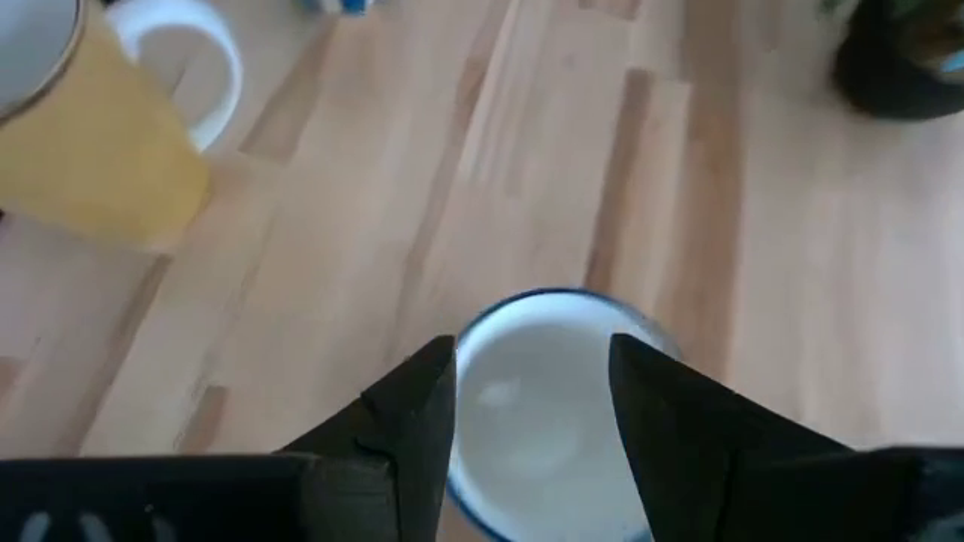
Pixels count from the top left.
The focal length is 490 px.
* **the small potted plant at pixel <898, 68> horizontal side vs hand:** right
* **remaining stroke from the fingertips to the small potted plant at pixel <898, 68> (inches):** 8
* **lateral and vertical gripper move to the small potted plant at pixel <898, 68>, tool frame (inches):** 9 right and 3 up
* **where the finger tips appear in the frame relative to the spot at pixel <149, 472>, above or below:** above
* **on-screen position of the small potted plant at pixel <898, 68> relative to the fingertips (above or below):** above
